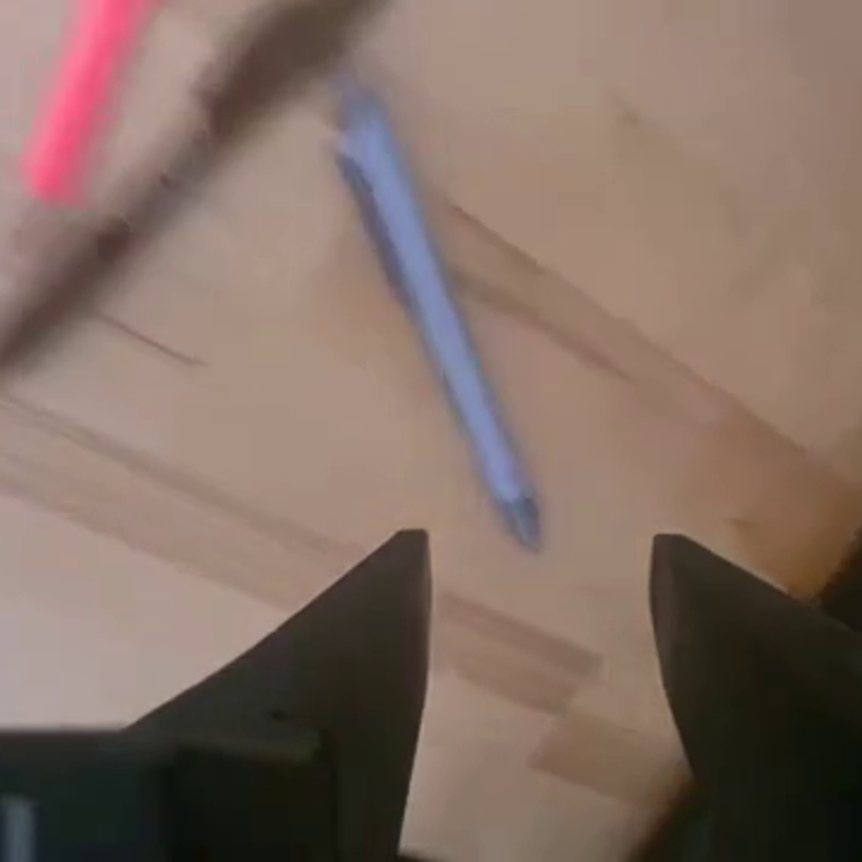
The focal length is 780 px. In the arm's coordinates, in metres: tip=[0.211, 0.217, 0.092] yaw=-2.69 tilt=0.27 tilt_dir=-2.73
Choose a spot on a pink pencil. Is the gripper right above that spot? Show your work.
Pink pencil: at (106, 46)
Where the gripper would land: (414, 361)
Error right in the picture ≈ -0.065 m
Error up in the picture ≈ 0.074 m
Picture right, in the arm's axes = (cos(yaw), sin(yaw)) = (cos(-2.69), sin(-2.69)) = (-0.900, -0.436)
Picture up, in the arm's axes = (-sin(yaw), cos(yaw)) = (0.436, -0.900)
Move = error right × picture right + error up × picture up = -0.065 × (-0.900, -0.436) + 0.074 × (0.436, -0.900) = (0.091, -0.038) m
New position = tip + move = (0.211, 0.217) + (0.091, -0.038) = (0.302, 0.179) m
Distance to move = √(0.091² + (-0.038)²) = 0.099 m
Lined up (within 0.02 m)? 0.099 ≥ 0.02, so no
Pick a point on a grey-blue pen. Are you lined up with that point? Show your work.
Grey-blue pen: at (367, 142)
Where the gripper would land: (414, 361)
Error right in the picture ≈ -0.010 m
Error up in the picture ≈ 0.055 m
Picture right, in the arm's axes = (cos(yaw), sin(yaw)) = (cos(-2.69), sin(-2.69)) = (-0.900, -0.436)
Picture up, in the arm's axes = (-sin(yaw), cos(yaw)) = (0.436, -0.900)
Move = error right × picture right + error up × picture up = -0.010 × (-0.900, -0.436) + 0.055 × (0.436, -0.900) = (0.033, -0.045) m
New position = tip + move = (0.211, 0.217) + (0.033, -0.045) = (0.244, 0.172) m
Distance to move = √(0.033² + (-0.045)²) = 0.056 m
Lined up (within 0.02 m)? 0.056 ≥ 0.02, so no
